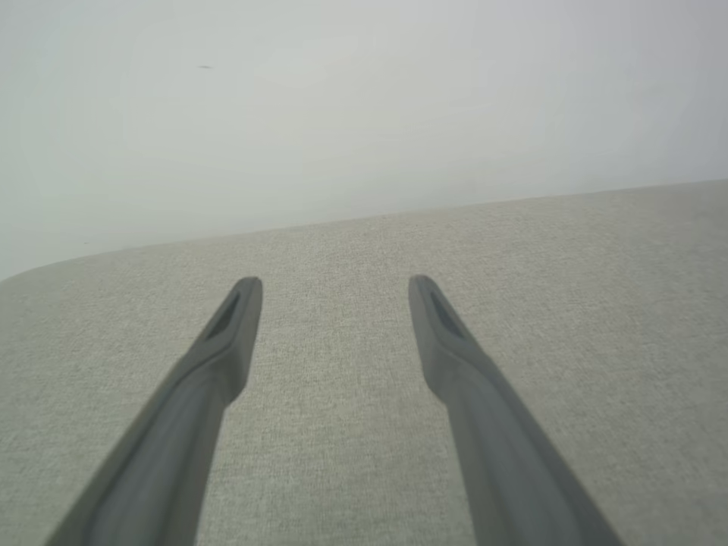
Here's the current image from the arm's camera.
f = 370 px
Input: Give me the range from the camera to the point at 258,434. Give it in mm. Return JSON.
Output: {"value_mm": 192}
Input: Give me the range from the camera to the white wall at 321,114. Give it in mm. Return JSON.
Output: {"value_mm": 523}
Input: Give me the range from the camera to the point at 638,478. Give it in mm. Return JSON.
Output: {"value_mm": 161}
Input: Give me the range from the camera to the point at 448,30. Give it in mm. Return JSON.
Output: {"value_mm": 480}
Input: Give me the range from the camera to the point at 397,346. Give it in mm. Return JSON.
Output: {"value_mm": 233}
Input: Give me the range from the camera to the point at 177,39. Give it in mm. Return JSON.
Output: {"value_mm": 452}
